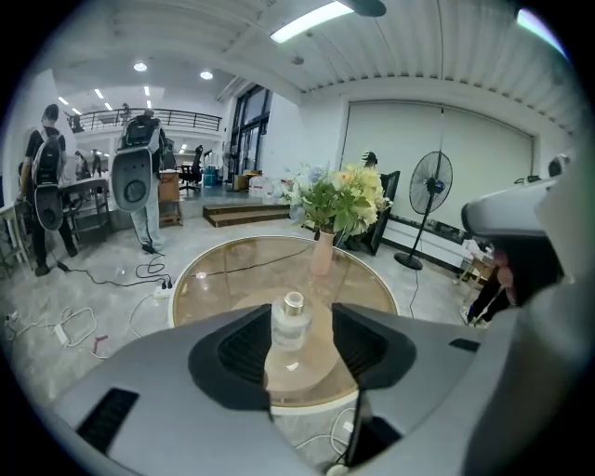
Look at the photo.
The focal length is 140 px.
The photo places pixel (202, 125) at a depth of 4.79 m.
Depth-wise, of pixel (186, 139) and the pale pink vase seen at (322, 254), the nearer is the pale pink vase seen at (322, 254).
From the lens, pixel (216, 208) is about 1.96 m away.
Pixel (331, 137) appears at a camera distance of 2.36 m.
The photo places pixel (302, 136) at a depth of 2.76 m.
Measured from the camera, pixel (362, 211) is 0.27 m away.
Taking depth into account, the pale pink vase seen at (322, 254) and pixel (202, 125) are 8.36 m apart.
